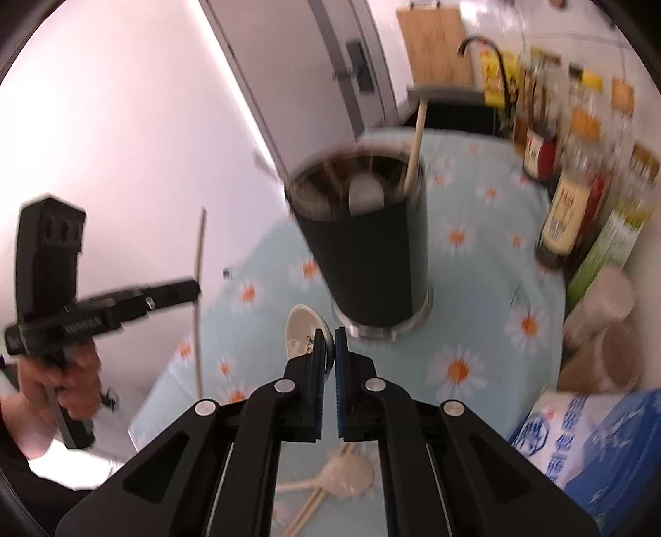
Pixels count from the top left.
Q1. Taking depth into account, what's the distance between the white spoon at (304, 326) and the spot at (469, 312), in mm? Return JSON.
A1. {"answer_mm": 199}

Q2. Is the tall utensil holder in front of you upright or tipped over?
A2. Upright.

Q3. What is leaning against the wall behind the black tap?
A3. A wooden cutting board is leaning against the wall behind the black tap.

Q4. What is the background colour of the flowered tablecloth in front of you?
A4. The flowered tablecloth has a light blue background.

